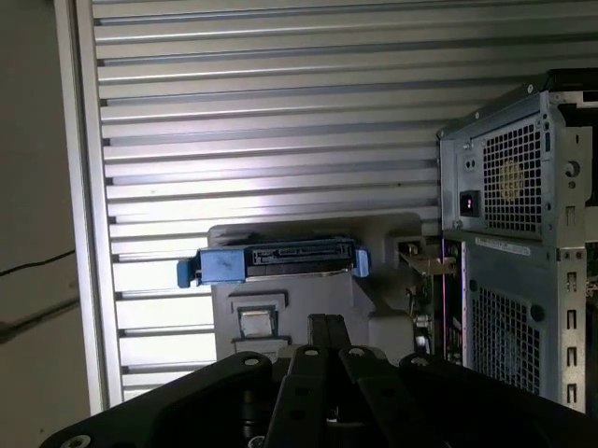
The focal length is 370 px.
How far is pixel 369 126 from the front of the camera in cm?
37.3

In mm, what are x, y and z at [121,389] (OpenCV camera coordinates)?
(-188, 170, 386)

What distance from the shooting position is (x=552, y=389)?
219 mm

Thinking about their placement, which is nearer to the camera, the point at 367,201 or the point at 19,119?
the point at 367,201

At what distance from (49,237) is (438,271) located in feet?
4.27

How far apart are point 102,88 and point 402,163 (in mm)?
313

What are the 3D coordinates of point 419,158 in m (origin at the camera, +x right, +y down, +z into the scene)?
(0.122, -0.072, 0.375)

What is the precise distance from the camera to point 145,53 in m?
0.37

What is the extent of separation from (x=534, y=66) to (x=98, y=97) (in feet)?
1.45

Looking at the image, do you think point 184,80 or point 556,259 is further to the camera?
point 184,80

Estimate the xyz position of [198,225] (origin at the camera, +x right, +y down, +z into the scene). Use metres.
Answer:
(-0.103, -0.003, 0.378)

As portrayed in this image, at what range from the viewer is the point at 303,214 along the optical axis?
0.38m

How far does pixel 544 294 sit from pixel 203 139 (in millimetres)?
317

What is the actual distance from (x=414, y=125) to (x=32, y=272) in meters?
1.29

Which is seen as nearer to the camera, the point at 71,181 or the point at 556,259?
the point at 556,259

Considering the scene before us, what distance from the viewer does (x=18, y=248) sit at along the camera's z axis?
3.884 ft

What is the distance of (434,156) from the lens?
375mm

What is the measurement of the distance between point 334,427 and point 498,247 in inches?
9.14

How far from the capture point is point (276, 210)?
37.7 centimetres

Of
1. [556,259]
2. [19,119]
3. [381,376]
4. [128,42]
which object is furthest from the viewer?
[19,119]

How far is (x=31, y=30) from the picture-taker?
3.799ft

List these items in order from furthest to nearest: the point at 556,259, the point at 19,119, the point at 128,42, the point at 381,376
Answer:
the point at 19,119 → the point at 128,42 → the point at 556,259 → the point at 381,376

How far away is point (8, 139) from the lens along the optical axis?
117.1cm
